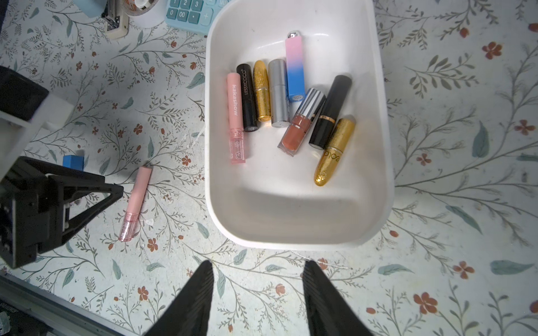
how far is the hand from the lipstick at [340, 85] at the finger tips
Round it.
about 20 cm
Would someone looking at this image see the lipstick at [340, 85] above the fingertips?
yes
